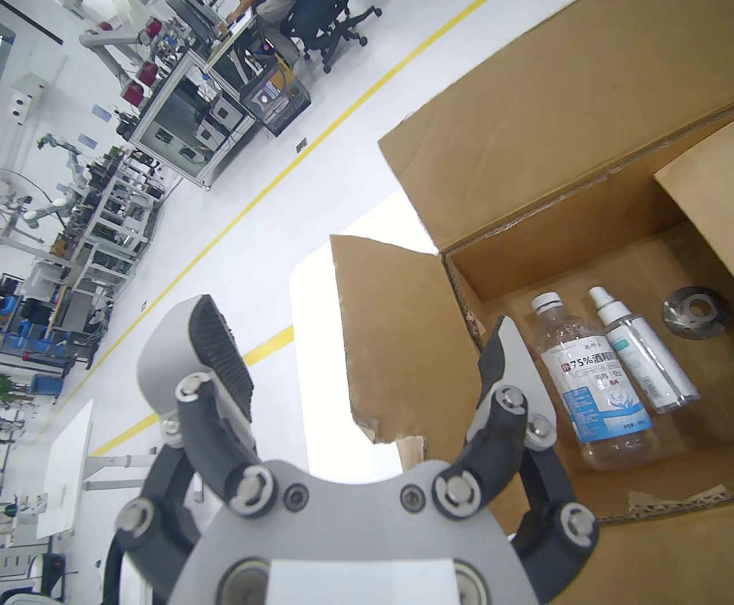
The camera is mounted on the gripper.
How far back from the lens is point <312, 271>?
The estimated depth of point <312, 271> from the camera is 64.4 centimeters.
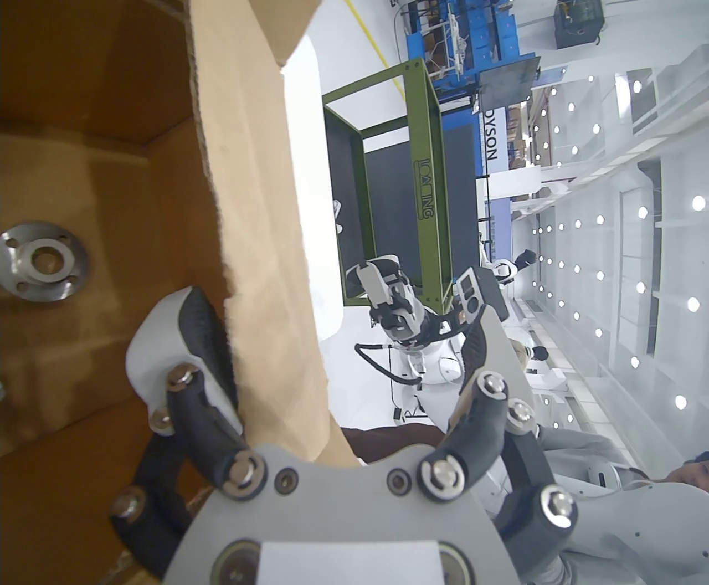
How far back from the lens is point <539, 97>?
The estimated depth of point <539, 97> from the camera is 481.0 centimeters.
